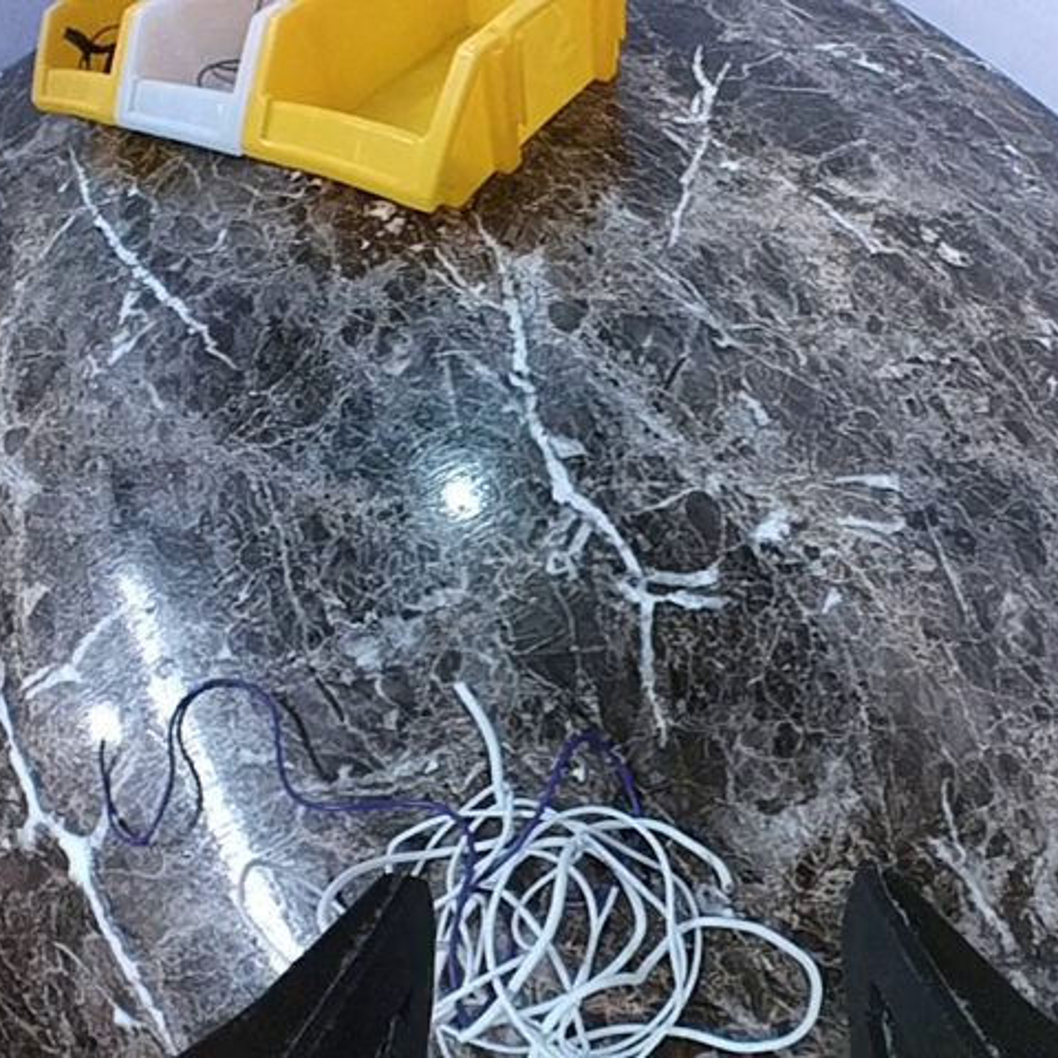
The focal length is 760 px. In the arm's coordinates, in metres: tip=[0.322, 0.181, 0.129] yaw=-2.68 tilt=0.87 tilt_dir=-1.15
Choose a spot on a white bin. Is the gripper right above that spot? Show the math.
White bin: pixel (179, 93)
Where the gripper would land: (620, 882)
Gap right in the image ≈ -0.229 m
Gap up in the image ≈ 0.330 m
Image right, in the arm's axes = (cos(yaw), sin(yaw)) = (cos(-2.68), sin(-2.68)) = (-0.895, -0.445)
Image up, in the arm's axes = (-sin(yaw), cos(yaw)) = (0.445, -0.895)
Move = gap right × image right + gap up × image up = -0.229 × (-0.895, -0.445) + 0.330 × (0.445, -0.895) = (0.352, -0.193) m
Target = tip + move = (0.322, 0.181) + (0.352, -0.193) = (0.674, -0.012) m
Length of the move = √(0.352² + (-0.193)²) = 0.401 m
Lined up (within 0.02 m)? 0.401 ≥ 0.02, so no
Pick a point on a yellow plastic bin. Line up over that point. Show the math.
Yellow plastic bin: pixel (408, 100)
Where the gripper would land: (620, 882)
Gap right in the image ≈ -0.114 m
Gap up in the image ≈ 0.350 m
Image right, in the arm's axes = (cos(yaw), sin(yaw)) = (cos(-2.68), sin(-2.68)) = (-0.895, -0.445)
Image up, in the arm's axes = (-sin(yaw), cos(yaw)) = (0.445, -0.895)
Move = gap right × image right + gap up × image up = -0.114 × (-0.895, -0.445) + 0.350 × (0.445, -0.895) = (0.258, -0.263) m
Target = tip + move = (0.322, 0.181) + (0.258, -0.263) = (0.580, -0.082) m
Length of the move = √(0.258² + (-0.263)²) = 0.368 m
Lined up to begin with (within 0.02 m)? 0.368 ≥ 0.02, so no
